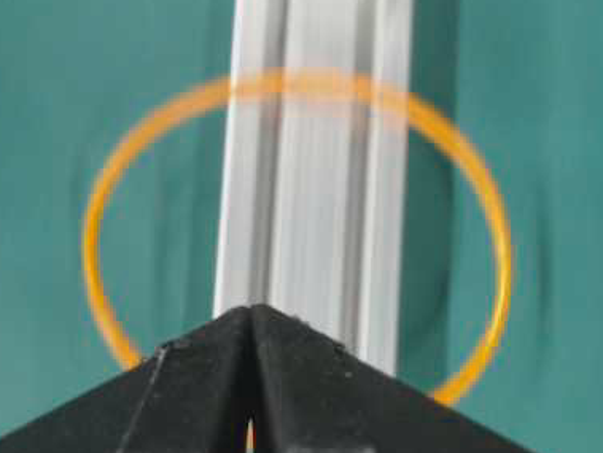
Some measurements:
(1) What is the true 3D distance from the point at <2, 393> to the point at <295, 164>? [inches]
Solution: 5.1 inches
(2) How far away does the point at <401, 100> sit from the point where this was shot? [inches]
Solution: 13.9 inches
(3) Estimate the camera's range to the point at <48, 313>. [inches]
Solution: 14.2 inches
(4) The point at <565, 99> from the point at <401, 100>, distance? [inches]
Solution: 3.0 inches
